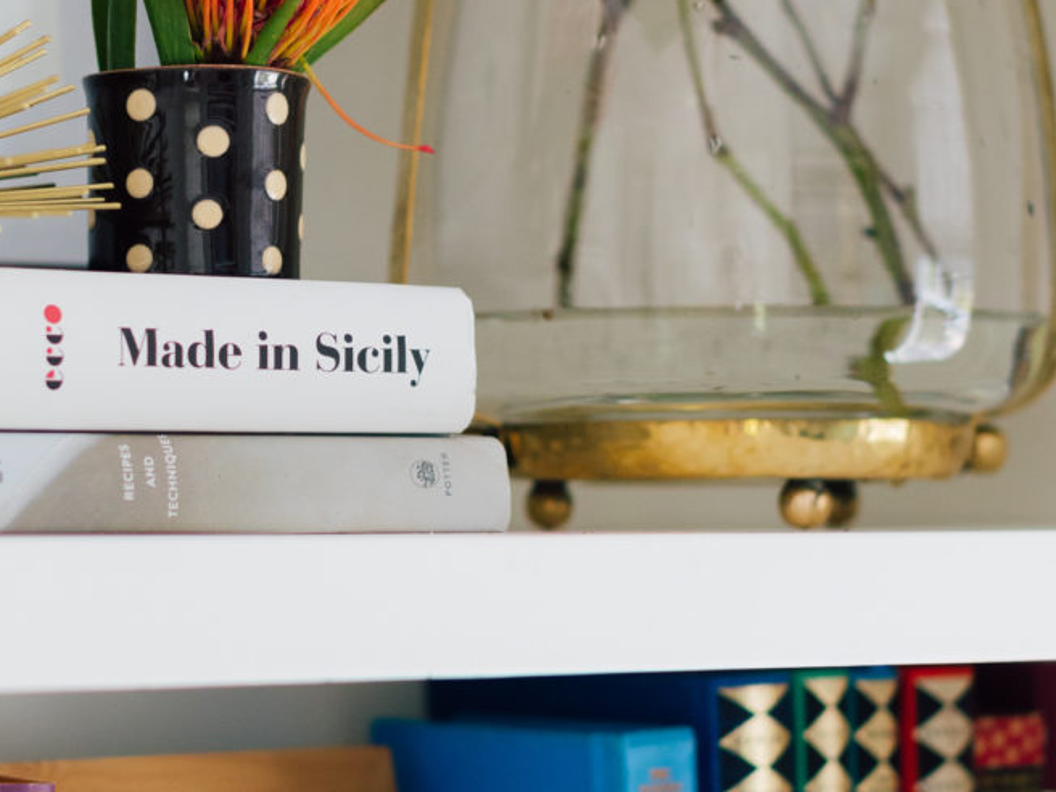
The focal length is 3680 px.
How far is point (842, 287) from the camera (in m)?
1.071
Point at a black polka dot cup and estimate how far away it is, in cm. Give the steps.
Location: (200, 169)
Opposite edges: (95, 136), (303, 203)
Apparent size = sqrt((303 - 95)^2 + (203 - 136)^2) = 219 px
True size: about 5.9 cm
Depth = focal length * true size / apparent size = 3680 * 5.9 / 219 = 99.1 cm
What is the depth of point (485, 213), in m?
1.108
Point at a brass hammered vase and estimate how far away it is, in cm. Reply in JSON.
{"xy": [754, 137], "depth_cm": 107.2}
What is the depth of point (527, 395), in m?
1.093
